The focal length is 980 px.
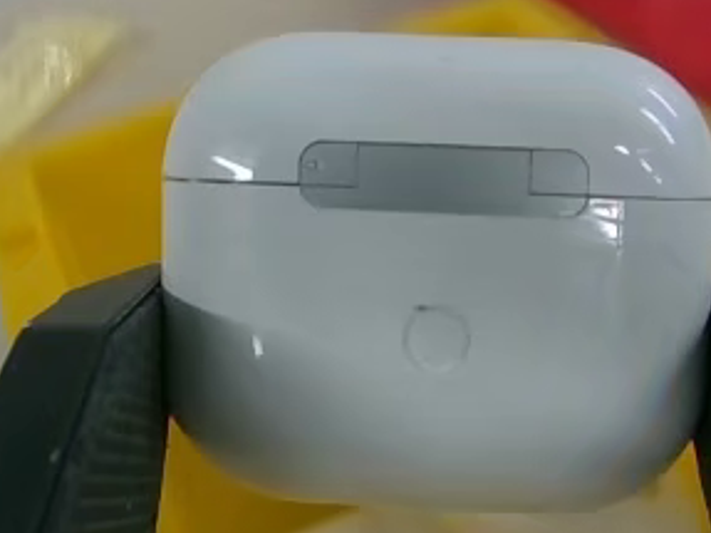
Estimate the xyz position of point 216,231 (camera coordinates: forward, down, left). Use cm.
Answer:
(8.9, -0.3, 1.3)

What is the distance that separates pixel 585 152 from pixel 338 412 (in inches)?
1.28

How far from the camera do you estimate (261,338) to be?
0.294ft

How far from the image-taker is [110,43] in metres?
0.419

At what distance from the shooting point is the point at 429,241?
0.088 metres

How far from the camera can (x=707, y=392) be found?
0.093 metres

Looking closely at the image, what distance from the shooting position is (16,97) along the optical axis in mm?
386

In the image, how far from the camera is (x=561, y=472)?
0.088m

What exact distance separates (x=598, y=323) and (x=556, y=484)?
0.015 metres

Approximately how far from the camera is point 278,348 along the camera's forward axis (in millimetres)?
89

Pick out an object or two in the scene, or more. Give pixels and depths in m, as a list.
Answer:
- glossy white rounded case (439, 271): 0.088 m

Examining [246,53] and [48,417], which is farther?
[246,53]

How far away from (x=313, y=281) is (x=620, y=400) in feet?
0.097

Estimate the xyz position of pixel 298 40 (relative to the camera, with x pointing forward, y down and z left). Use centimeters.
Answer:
(9.3, -2.2, 0.6)

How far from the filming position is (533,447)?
0.088 metres
